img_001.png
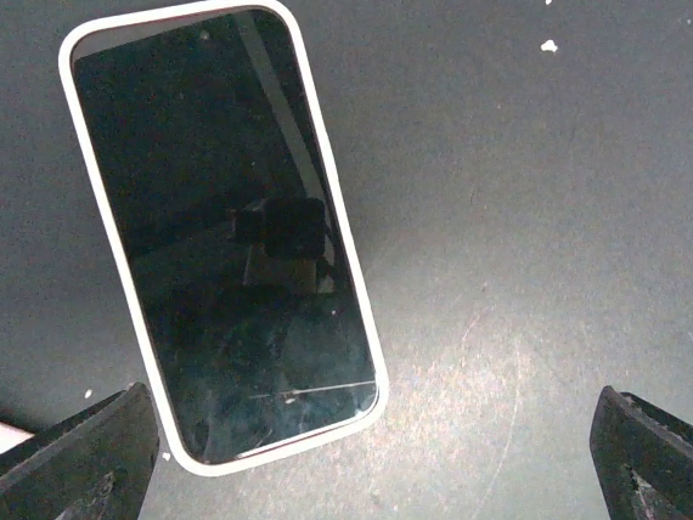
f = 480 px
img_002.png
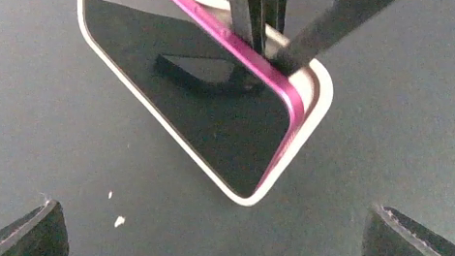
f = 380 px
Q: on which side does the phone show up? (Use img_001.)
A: left
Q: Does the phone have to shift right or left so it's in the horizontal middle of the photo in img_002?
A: right
